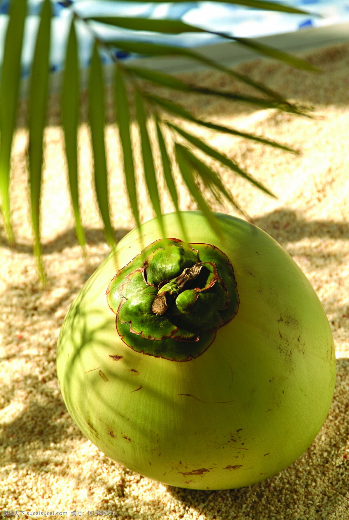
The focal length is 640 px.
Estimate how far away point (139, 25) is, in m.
0.271
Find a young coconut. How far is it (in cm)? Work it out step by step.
Location: (198, 355)
Endpoints: (84, 286), (319, 428)
Span in the image = sqrt((319 - 84)**2 + (428 - 286)**2) = 275 px
Actual span ~ 17.5 cm
Depth = focal length * actual span / span in the image = 640 * 17.5 / 275 = 40.7 cm
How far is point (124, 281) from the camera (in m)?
0.418
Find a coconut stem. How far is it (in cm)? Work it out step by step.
Location: (174, 288)
Endpoints: (152, 311), (200, 263)
Span in the image = sqrt((200 - 152)**2 + (311 - 263)**2) = 68 px
Actual span ~ 4.1 cm
Depth = focal length * actual span / span in the image = 640 * 4.1 / 68 = 38.6 cm
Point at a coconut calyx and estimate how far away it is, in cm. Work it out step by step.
Location: (173, 298)
Endpoints: (116, 327), (231, 268)
Span in the image = sqrt((231 - 116)**2 + (327 - 268)**2) = 129 px
Actual span ~ 8.1 cm
Depth = focal length * actual span / span in the image = 640 * 8.1 / 129 = 40.2 cm
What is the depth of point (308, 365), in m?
0.418
